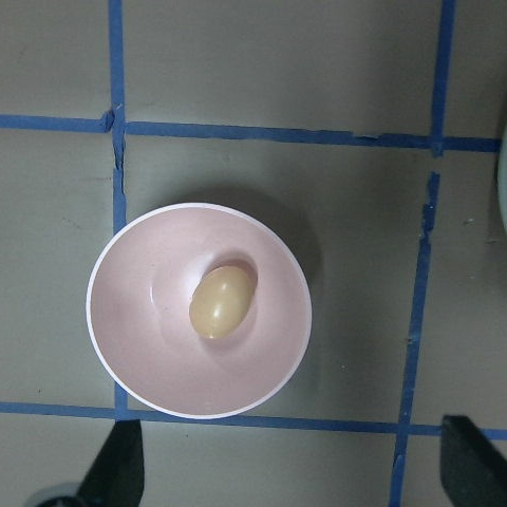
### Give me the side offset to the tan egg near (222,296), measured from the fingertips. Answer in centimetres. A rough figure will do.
left: 3 centimetres

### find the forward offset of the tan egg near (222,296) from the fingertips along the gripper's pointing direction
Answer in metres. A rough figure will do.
approximately 0.20 metres

